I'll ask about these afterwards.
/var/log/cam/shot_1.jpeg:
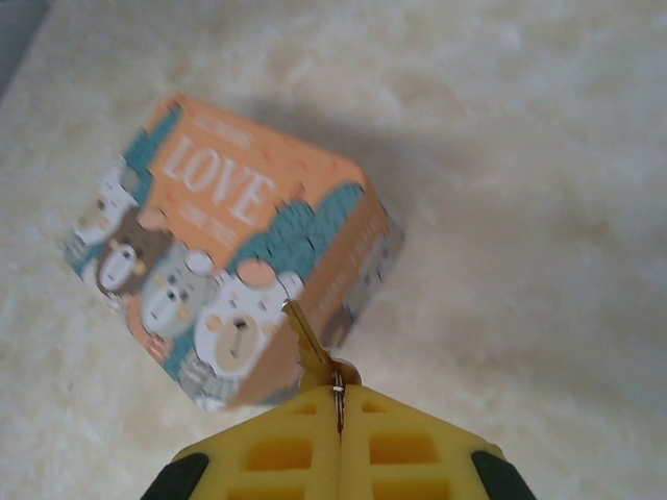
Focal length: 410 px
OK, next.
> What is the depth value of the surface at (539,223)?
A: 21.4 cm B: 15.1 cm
A
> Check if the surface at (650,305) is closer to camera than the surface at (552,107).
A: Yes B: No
A
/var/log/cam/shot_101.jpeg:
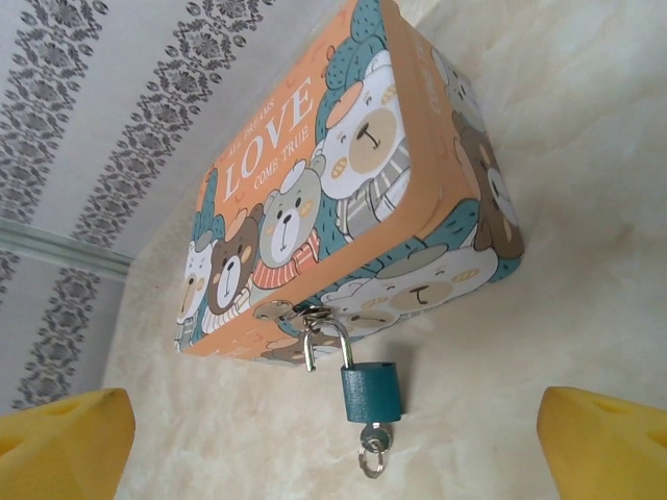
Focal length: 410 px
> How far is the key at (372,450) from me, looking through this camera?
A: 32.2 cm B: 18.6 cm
B
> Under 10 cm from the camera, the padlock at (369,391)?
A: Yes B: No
B
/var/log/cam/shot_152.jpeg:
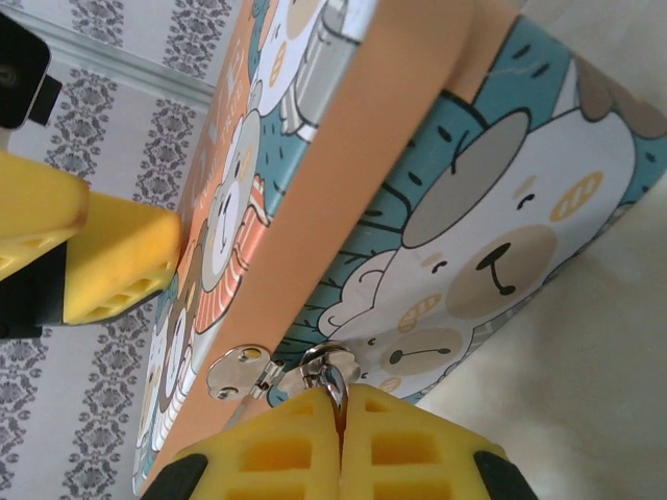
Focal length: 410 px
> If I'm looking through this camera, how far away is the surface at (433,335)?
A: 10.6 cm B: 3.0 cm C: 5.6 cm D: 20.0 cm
A
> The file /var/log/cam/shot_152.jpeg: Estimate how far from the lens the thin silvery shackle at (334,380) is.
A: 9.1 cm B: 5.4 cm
A
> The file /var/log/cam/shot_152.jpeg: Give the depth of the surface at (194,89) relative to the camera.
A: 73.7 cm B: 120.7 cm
A
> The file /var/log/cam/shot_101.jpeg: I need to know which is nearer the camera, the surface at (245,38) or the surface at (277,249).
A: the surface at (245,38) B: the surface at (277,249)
B
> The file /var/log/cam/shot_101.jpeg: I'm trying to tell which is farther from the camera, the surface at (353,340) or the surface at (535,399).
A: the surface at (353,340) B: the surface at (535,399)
A
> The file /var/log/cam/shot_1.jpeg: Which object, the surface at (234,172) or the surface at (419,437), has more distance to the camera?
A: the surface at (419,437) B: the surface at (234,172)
B
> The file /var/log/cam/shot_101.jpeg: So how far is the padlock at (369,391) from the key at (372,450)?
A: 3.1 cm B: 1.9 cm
A
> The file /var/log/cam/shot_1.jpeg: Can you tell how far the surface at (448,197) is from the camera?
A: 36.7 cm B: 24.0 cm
B
